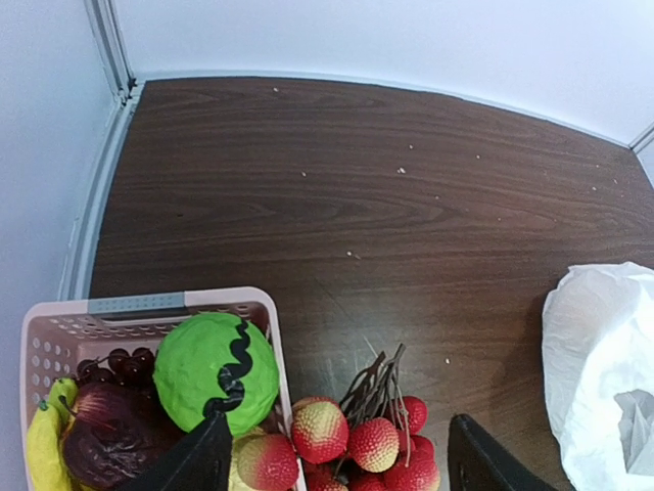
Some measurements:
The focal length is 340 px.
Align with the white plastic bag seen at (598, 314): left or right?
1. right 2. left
1
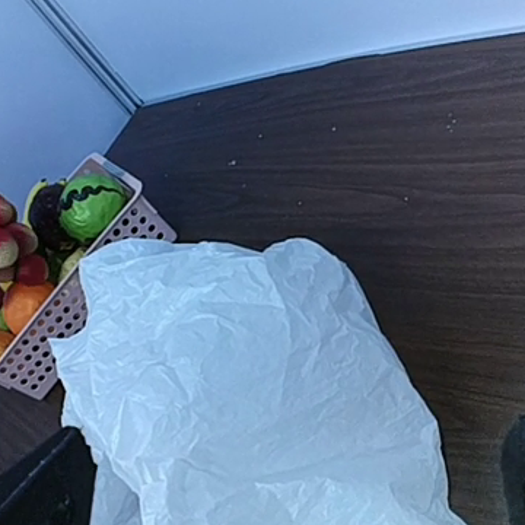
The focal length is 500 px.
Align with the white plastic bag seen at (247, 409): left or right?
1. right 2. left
2
